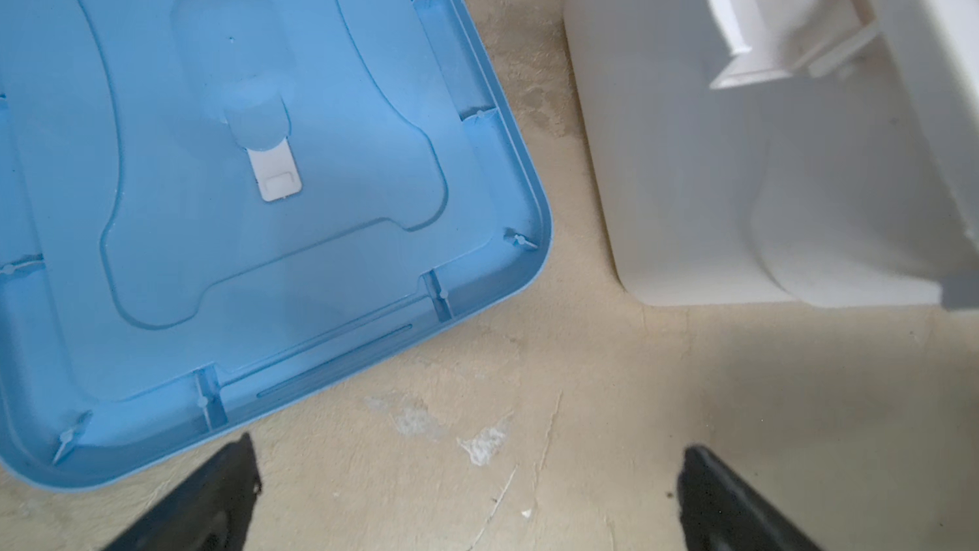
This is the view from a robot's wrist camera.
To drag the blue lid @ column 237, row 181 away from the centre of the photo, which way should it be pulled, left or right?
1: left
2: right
1

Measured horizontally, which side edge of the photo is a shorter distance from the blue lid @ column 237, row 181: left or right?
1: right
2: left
2

